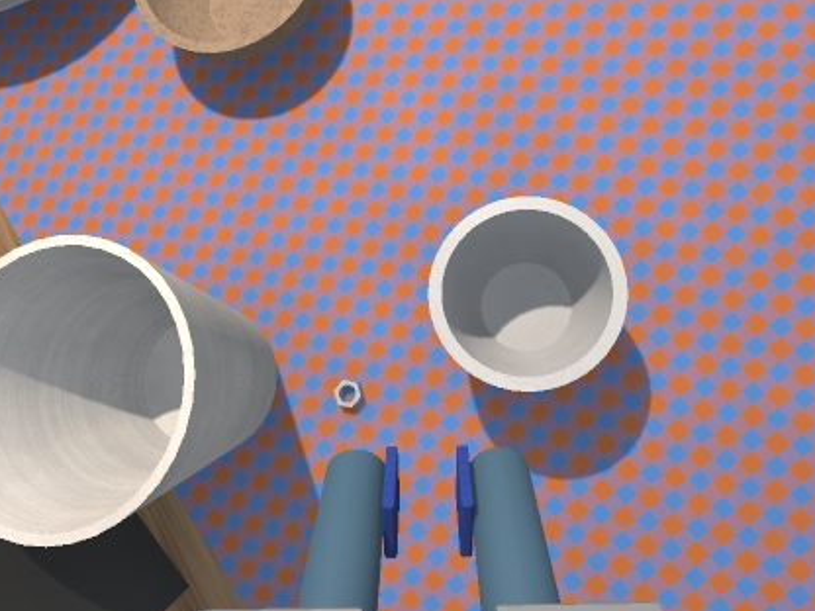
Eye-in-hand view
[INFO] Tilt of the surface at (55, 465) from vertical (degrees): 10
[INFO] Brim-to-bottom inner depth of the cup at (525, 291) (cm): 4.3
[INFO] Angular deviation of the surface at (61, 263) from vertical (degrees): 10
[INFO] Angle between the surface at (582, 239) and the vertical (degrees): 6
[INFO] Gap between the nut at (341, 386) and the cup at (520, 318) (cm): 4.7
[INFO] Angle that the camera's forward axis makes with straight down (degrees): 13
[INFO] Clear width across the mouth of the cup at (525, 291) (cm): 5.1
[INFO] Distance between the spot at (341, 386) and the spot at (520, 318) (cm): 7.3
